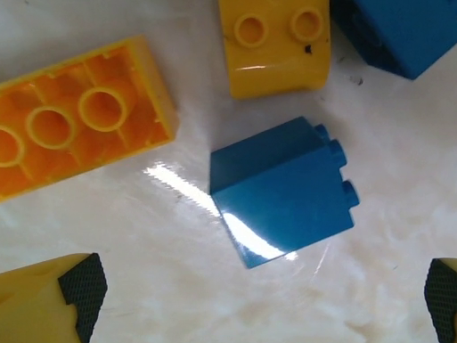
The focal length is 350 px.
Question: If this photo were rotated 90 degrees clockwise, would the yellow brick at <268, 12> be below or above the orange brick at <67, 129>?
A. below
B. above
Answer: A

Question: Using the usual image convention with the origin at the top-left corner, which has a greater row index: the orange brick at <67, 129> or the yellow brick at <268, 12>?
A. the orange brick
B. the yellow brick
Answer: A

Question: If the yellow brick at <268, 12> started tipping sideways toward the orange brick at <67, 129>, which side of the yellow brick at <268, 12>, left or right as the camera sees it, would need a brace?
A. right
B. left
Answer: B

Question: If y grows downward from the top of the photo, does the yellow brick at <268, 12> have a bigger y than the orange brick at <67, 129>?
A. no
B. yes
Answer: A

